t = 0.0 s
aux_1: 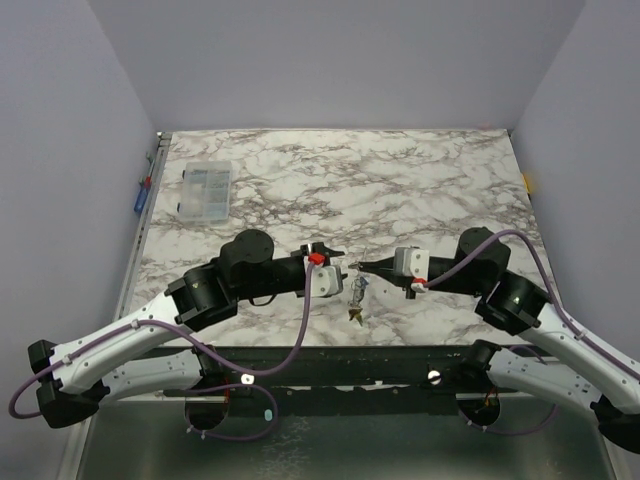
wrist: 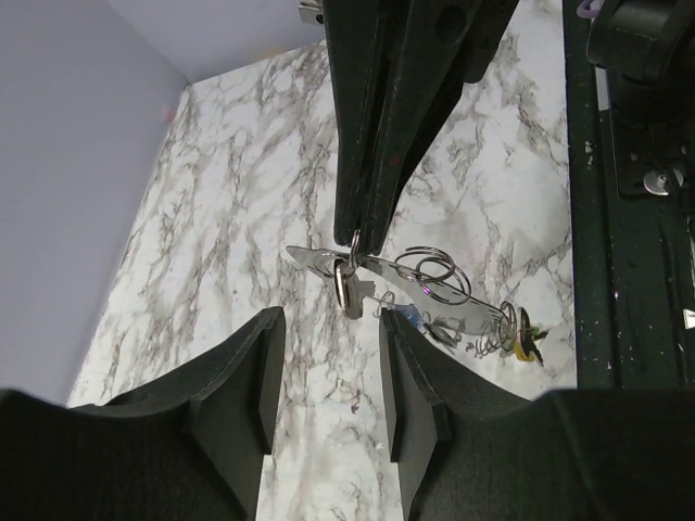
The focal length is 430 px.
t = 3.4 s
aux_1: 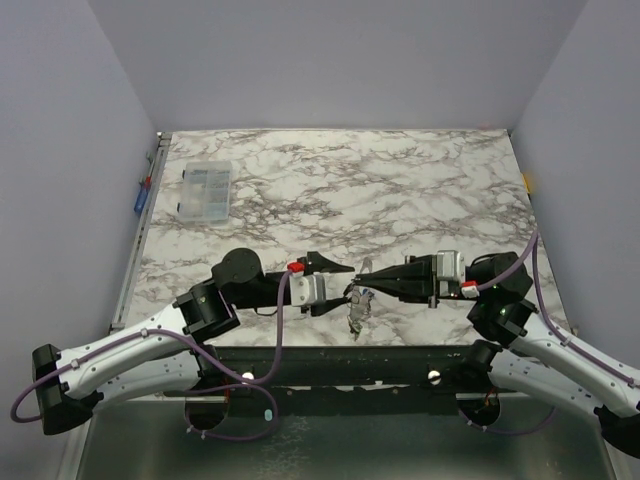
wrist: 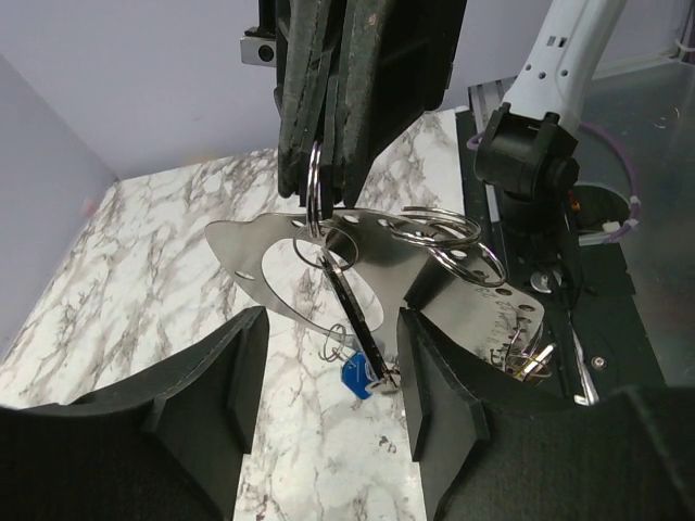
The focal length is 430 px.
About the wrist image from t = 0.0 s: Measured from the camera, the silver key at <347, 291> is 0.168 m away.
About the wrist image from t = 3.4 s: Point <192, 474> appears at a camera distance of 0.080 m.
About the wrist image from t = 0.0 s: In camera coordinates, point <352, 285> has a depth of 0.168 m.
